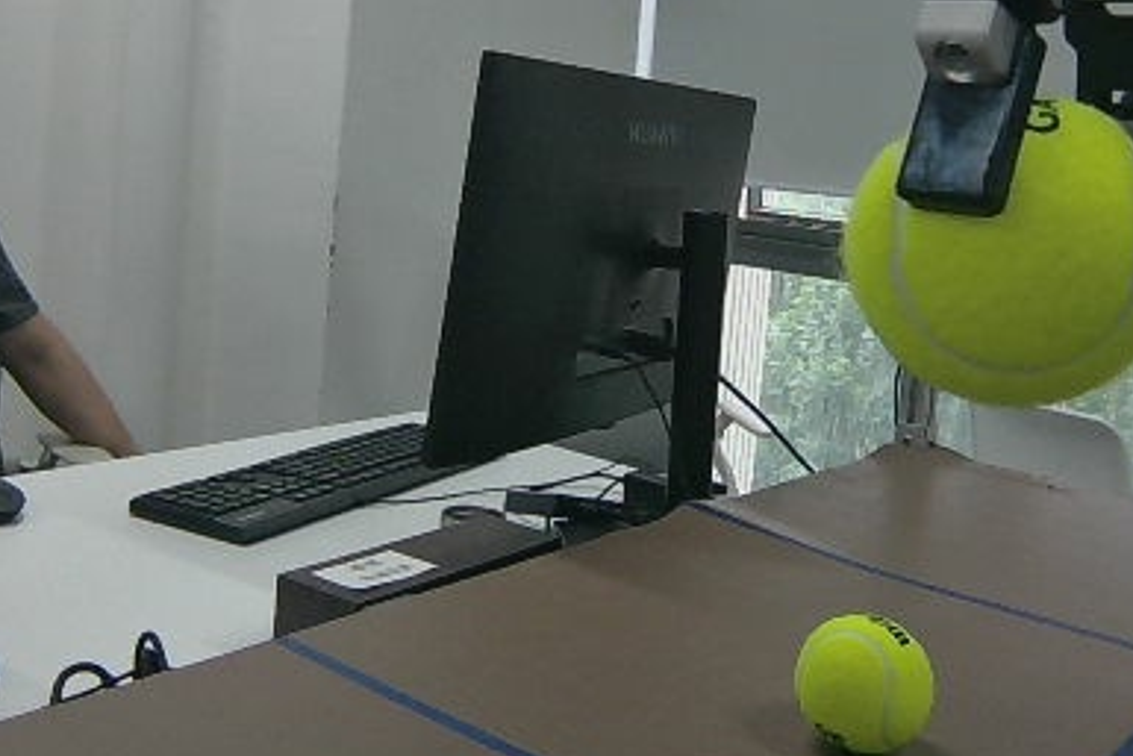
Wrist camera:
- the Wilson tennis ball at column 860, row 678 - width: 6.8cm
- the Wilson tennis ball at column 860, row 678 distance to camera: 66.2cm
